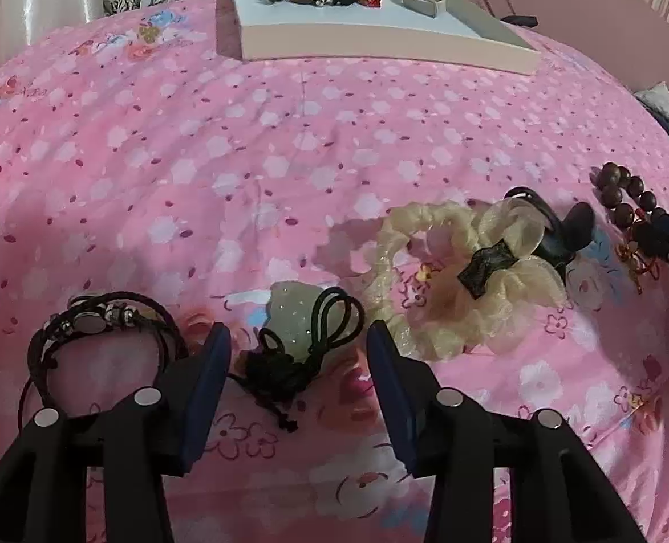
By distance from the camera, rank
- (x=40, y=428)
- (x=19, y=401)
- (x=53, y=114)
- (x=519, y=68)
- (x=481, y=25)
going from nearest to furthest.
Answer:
(x=40, y=428) → (x=19, y=401) → (x=53, y=114) → (x=519, y=68) → (x=481, y=25)

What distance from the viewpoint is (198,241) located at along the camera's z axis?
0.503 ft

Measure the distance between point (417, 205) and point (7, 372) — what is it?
19.9cm

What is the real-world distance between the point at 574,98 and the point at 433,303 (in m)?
0.36

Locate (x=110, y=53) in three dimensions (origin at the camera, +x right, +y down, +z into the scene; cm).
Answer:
(-18.9, -18.6, 21.4)

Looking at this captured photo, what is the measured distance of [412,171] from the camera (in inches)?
7.73

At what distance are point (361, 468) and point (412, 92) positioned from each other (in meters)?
0.26

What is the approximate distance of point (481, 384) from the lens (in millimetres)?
135

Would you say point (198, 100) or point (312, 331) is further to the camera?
point (198, 100)

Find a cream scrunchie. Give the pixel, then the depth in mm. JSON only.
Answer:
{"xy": [457, 280], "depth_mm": 148}

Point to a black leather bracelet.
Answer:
[98,331]

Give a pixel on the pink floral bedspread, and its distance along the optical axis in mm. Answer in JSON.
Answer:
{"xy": [240, 155], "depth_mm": 185}

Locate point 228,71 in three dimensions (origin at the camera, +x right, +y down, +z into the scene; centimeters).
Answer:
(-8.0, -15.7, 23.6)

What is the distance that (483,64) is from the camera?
299mm

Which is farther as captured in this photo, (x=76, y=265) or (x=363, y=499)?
(x=76, y=265)

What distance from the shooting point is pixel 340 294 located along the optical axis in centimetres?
13.7

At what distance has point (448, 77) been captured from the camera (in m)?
0.28

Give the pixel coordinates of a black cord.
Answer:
(280,376)

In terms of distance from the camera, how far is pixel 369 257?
0.16m

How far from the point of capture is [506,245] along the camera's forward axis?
137 millimetres

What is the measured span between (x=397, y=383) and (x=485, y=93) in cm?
29.2
